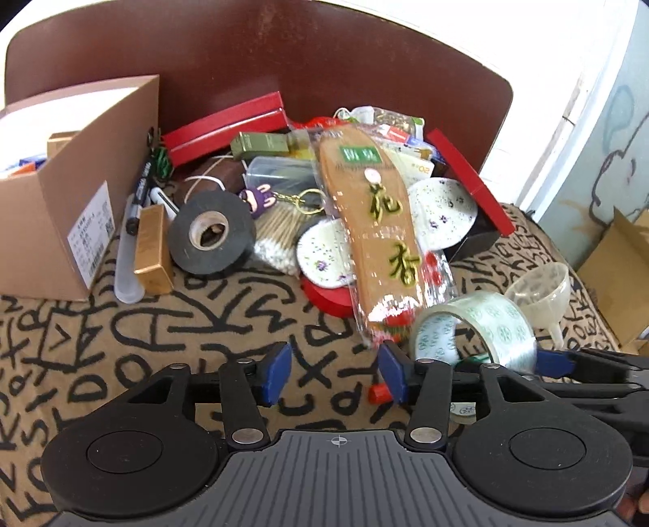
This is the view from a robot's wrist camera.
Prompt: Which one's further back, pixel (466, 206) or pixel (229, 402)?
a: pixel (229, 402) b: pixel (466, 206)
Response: b: pixel (466, 206)

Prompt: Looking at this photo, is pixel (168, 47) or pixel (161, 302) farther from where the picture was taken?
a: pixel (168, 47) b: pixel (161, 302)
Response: a: pixel (168, 47)

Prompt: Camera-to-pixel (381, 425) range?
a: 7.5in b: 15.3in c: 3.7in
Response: a: 7.5in

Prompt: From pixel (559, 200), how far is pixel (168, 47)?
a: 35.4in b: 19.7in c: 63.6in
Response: a: 35.4in

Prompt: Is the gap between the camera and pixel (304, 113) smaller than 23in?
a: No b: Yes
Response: b: Yes

